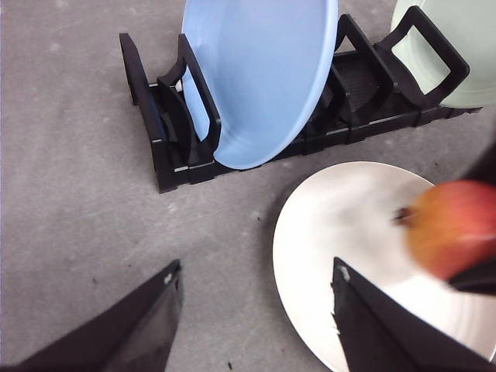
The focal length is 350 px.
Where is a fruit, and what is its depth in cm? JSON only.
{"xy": [450, 221], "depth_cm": 20.8}
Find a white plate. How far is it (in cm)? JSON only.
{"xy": [338, 215], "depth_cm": 34.4}
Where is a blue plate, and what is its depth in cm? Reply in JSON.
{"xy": [264, 52], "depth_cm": 29.7}
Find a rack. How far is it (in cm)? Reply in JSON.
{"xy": [360, 92], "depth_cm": 42.5}
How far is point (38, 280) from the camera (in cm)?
27.5
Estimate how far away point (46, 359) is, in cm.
7.0
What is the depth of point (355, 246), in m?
0.33
